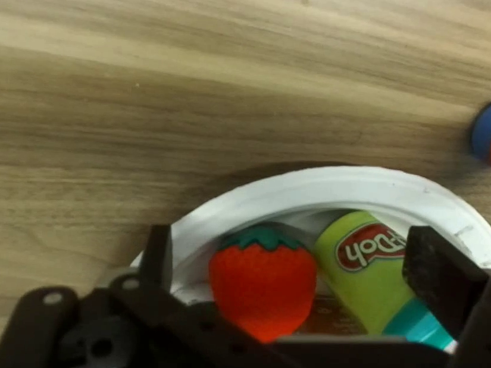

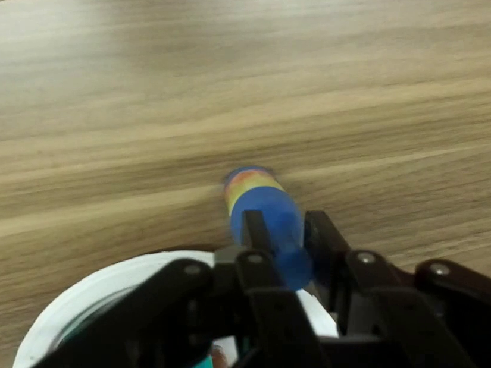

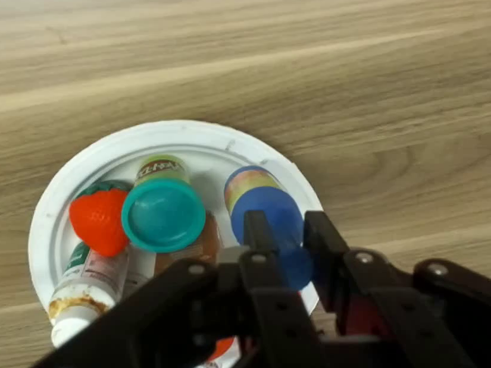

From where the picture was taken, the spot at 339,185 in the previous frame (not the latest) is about 26.6 centimeters away.
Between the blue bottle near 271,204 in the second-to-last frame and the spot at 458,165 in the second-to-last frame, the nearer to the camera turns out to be the blue bottle near 271,204 in the second-to-last frame.
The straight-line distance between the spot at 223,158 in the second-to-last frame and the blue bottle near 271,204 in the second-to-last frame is 7.0 centimeters.
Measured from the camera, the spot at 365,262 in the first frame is 17.9 centimeters away.
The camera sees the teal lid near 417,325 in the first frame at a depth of 15.5 centimeters.
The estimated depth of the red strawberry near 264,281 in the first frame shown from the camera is 17.1 centimeters.
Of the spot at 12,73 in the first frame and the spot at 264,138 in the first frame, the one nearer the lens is the spot at 12,73 in the first frame.
